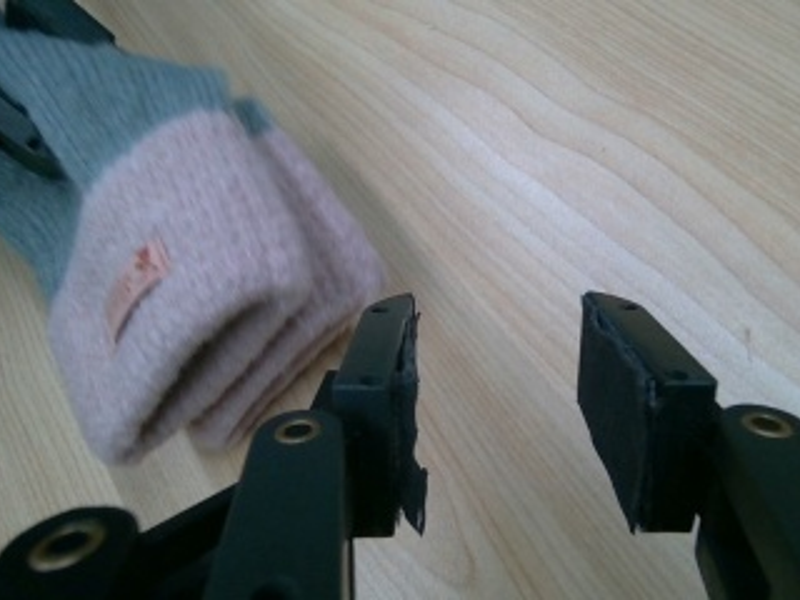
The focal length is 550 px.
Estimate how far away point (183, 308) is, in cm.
12.2
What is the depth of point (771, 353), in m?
0.153
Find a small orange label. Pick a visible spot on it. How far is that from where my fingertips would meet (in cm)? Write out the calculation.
Where the fingertips would meet: pixel (497, 331), depth ≈ 11.2 cm
Small orange label: pixel (143, 273), depth ≈ 12.5 cm
Forward = object depth - fingertip depth = 12.5 - 11.2 = 1.3 cm
Right of the fingertips ≈ -8.1 cm
Down from the fingertips ≈ -1.3 cm
Total distance = √(forward² + right² + down²) = √(1.3² + (-8.1)² + (-1.3)²) = 8.3 cm
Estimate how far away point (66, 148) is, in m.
0.136
